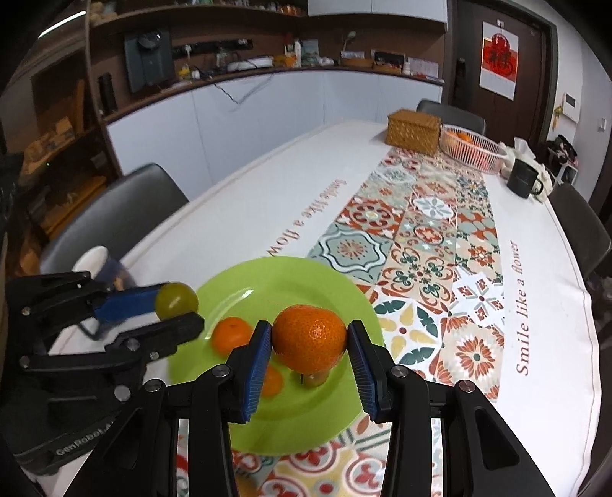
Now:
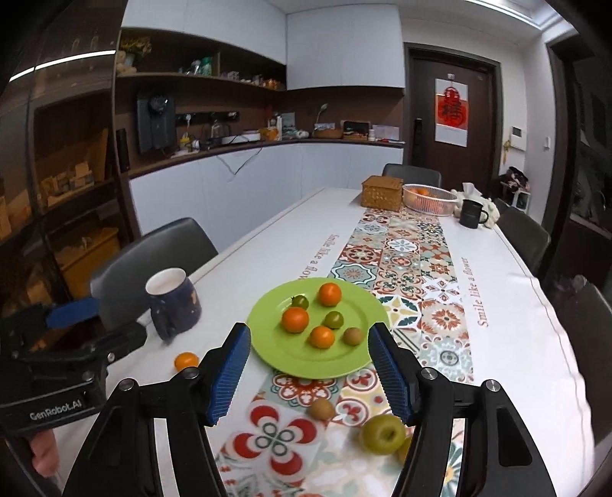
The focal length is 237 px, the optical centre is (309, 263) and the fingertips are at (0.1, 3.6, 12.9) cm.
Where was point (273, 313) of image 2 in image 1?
[212, 316]
